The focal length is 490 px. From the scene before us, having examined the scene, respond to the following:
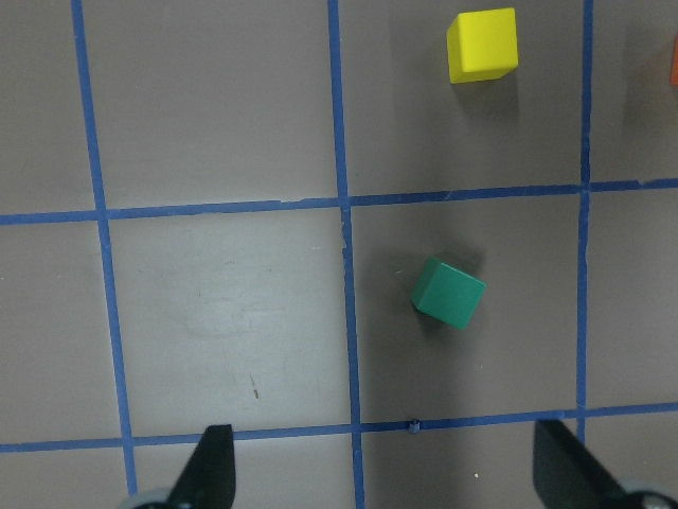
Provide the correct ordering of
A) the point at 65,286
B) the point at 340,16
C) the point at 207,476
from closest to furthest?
the point at 207,476 < the point at 340,16 < the point at 65,286

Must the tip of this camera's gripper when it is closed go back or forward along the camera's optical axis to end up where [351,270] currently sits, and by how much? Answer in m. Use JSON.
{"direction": "forward", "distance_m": 0.340}

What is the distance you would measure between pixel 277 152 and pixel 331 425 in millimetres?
291

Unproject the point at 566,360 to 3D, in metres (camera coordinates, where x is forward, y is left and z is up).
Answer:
(0.518, -0.235, -0.113)

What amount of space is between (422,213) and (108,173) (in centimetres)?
31.3

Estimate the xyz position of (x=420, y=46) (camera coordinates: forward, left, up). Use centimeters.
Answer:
(47.0, -7.3, 19.9)

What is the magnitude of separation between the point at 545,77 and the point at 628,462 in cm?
42.2

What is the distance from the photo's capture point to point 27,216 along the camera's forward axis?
485 millimetres

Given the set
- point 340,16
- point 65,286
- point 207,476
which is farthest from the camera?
point 65,286

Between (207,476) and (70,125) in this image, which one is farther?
(70,125)

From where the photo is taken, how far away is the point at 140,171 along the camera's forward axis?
48.2 centimetres

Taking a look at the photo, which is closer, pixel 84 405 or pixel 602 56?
pixel 602 56

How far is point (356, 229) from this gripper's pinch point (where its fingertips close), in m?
0.344

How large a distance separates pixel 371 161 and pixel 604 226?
0.247 metres

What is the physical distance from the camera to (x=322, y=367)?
20.25 inches

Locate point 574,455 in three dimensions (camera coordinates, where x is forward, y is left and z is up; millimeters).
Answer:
(121, -57, -50)

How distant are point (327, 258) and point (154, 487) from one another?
31.4cm

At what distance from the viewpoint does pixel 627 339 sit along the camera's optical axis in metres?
0.516

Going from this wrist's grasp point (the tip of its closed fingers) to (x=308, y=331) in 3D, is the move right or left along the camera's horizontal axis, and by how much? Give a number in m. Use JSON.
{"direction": "left", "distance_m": 0.048}

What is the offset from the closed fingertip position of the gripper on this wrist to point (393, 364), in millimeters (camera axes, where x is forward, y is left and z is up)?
(355, -41, -58)

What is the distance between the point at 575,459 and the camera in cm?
12.0

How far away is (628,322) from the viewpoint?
0.513 m

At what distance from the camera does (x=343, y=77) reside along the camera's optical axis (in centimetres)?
47.3

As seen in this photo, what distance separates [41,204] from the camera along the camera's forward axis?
19.06 inches

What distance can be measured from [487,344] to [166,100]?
40.5 centimetres

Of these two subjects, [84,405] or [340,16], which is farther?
[84,405]

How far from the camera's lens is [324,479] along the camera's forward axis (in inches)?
20.95
